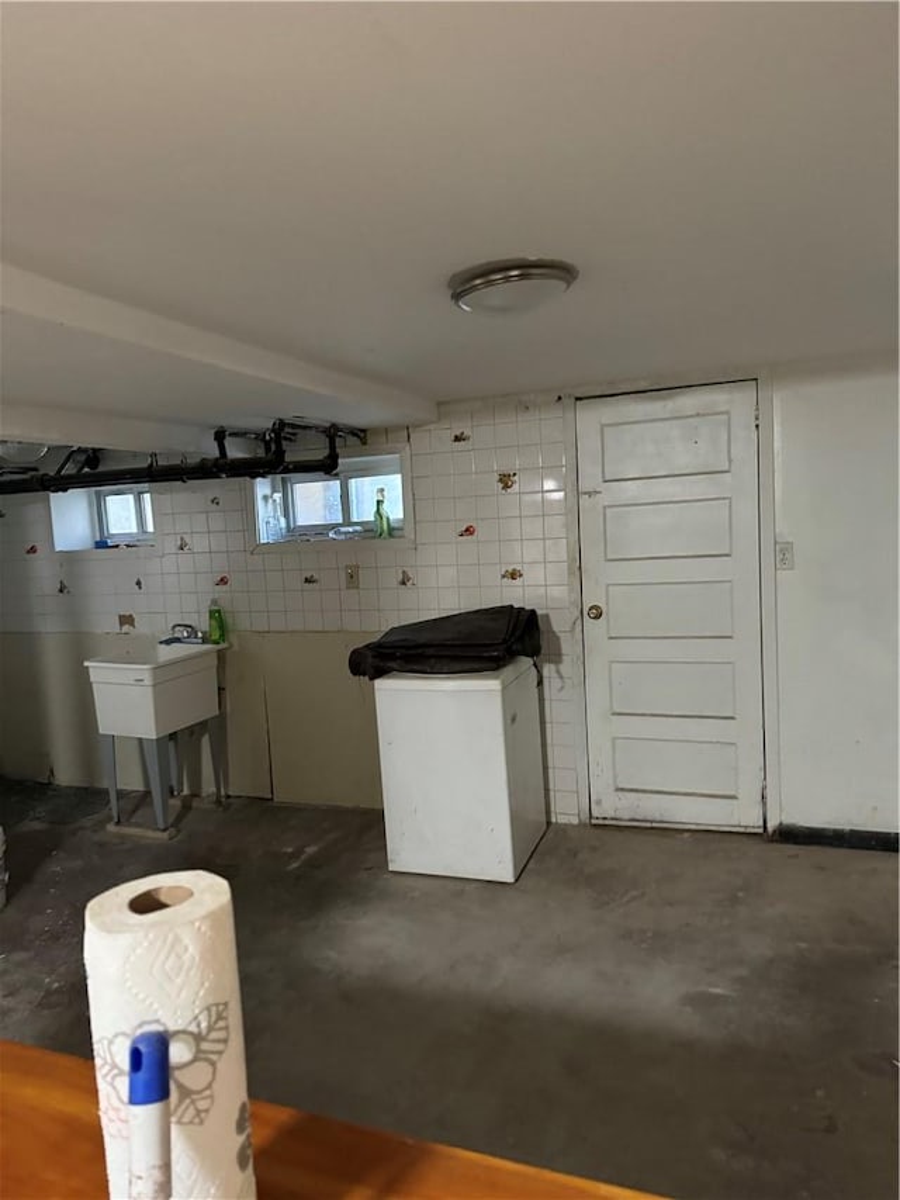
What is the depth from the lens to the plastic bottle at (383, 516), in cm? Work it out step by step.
Opposite edges: (377, 488), (386, 538)
True size parallel to the image plane ≈ 25.1 cm
Size in pixels = √((386 - 377)² + (538 - 488)²) = 51 px
Focal length ≈ 800 px
Depth = focal length × true size / size in pixels = 800 × 25.1 / 51 = 393.7 cm
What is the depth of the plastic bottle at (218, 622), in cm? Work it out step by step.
Opposite edges: (216, 599), (216, 645)
True size parallel to the image plane ≈ 24.5 cm
Size in pixels = 645 - 599 = 46 px
Depth = focal length × true size / size in pixels = 800 × 24.5 / 46 = 426.1 cm
